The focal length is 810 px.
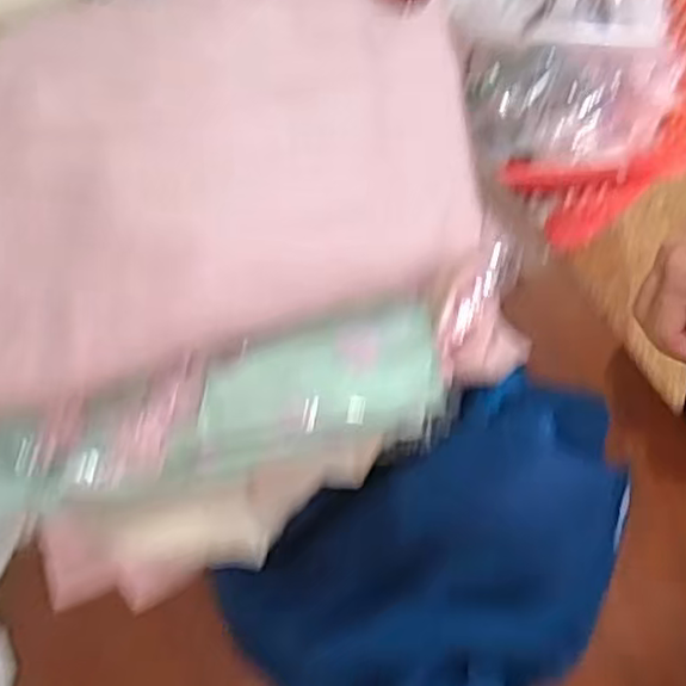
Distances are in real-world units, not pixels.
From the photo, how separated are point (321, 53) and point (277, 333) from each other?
6.09 inches

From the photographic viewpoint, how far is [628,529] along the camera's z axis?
558 mm

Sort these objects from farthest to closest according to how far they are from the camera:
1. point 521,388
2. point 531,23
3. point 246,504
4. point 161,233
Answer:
point 531,23 > point 521,388 > point 246,504 > point 161,233

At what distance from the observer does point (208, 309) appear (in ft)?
1.32

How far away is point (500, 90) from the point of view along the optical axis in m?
0.97

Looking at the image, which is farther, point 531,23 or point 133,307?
point 531,23

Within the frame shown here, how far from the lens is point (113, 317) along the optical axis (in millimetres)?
401

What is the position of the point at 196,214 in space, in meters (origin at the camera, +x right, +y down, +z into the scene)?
(-0.071, -0.064, 0.402)

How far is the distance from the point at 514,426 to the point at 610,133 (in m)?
0.58

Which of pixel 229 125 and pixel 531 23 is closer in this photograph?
pixel 229 125

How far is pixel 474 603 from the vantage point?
0.54 metres

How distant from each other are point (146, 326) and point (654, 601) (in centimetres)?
39.1

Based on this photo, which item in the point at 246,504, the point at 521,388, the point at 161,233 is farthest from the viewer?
the point at 521,388

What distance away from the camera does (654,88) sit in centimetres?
96.7

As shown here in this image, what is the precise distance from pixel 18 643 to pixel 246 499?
0.813ft

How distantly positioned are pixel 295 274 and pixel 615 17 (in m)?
0.73

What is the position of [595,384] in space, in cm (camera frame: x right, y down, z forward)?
(18.4, 3.0, 57.8)

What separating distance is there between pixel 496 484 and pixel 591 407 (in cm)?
9.1

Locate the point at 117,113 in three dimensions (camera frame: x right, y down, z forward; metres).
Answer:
(-0.117, -0.120, 0.429)

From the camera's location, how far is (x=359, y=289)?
1.327 ft

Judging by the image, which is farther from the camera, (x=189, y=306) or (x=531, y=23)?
(x=531, y=23)

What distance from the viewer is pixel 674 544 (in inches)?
21.82

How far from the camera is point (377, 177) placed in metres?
0.41
